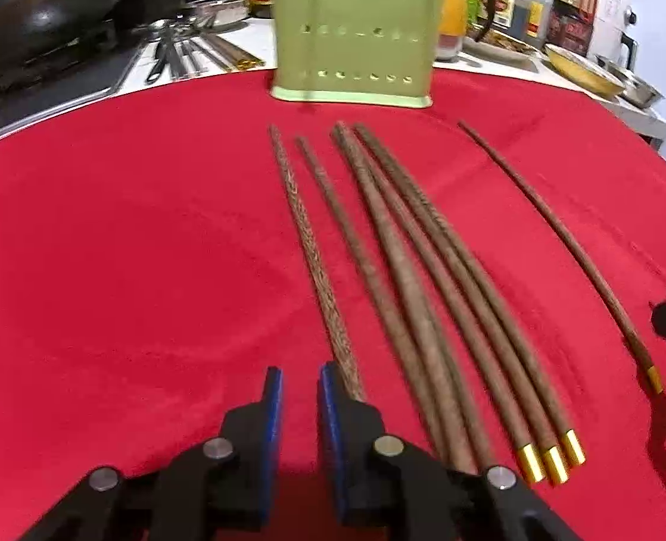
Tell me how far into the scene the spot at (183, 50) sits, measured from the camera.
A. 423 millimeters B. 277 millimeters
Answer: A
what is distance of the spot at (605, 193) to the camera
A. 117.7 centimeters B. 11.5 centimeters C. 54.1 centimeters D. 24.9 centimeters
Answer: D
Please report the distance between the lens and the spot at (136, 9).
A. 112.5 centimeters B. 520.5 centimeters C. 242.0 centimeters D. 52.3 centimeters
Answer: D
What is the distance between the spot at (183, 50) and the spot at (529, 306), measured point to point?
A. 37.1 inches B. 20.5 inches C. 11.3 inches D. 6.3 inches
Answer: B
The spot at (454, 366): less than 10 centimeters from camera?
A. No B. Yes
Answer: A
